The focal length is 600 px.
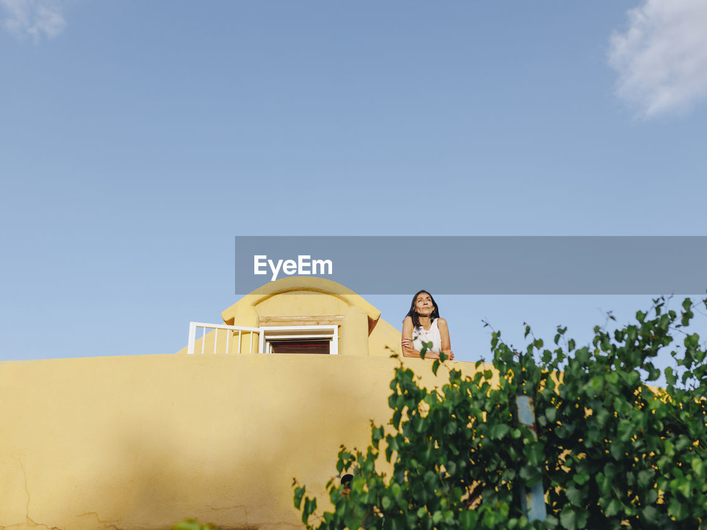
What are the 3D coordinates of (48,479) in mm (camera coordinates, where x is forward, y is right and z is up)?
(4733, -2416, -1704)

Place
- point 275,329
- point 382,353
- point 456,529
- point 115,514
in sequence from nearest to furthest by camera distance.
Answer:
point 456,529 < point 115,514 < point 275,329 < point 382,353

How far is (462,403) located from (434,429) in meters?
0.17

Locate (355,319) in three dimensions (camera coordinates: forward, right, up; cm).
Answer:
(931, 3, -86)

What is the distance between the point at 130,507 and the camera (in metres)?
4.62

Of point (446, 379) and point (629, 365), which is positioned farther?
point (446, 379)

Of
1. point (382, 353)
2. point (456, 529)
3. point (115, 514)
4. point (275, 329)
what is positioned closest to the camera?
point (456, 529)

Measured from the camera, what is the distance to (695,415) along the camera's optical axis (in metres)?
2.64

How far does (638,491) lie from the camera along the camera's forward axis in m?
2.44

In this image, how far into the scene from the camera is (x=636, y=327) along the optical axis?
270cm

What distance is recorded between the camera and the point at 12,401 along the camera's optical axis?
504cm

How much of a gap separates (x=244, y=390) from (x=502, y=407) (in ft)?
9.40

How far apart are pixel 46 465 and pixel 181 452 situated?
1.09 metres

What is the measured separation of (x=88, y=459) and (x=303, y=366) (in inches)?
72.9

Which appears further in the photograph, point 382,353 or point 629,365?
point 382,353

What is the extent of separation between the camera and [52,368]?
513 cm

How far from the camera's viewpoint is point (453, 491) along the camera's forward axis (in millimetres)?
2358

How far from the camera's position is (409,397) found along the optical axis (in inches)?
97.3

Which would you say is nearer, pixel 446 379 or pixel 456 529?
pixel 456 529

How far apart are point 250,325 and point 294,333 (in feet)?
2.39

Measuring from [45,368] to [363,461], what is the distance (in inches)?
150

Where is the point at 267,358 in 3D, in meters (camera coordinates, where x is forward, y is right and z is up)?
(5.07, -0.73, -0.80)

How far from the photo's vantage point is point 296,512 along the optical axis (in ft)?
14.9
